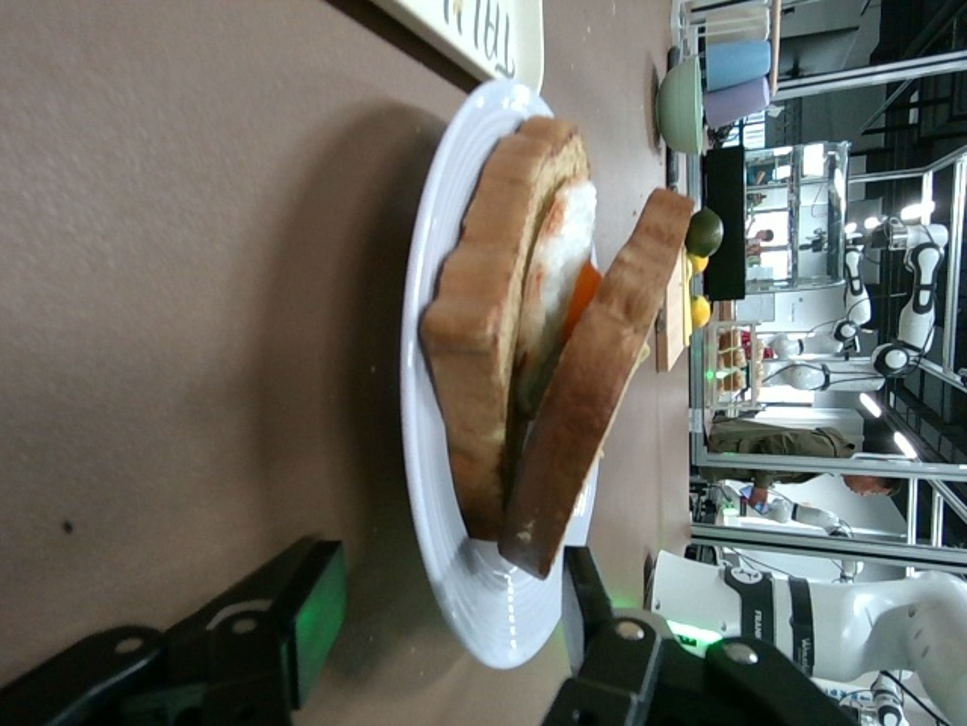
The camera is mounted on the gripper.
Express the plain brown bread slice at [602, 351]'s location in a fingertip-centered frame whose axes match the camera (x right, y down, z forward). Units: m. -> (0.042, -0.067, -0.001)
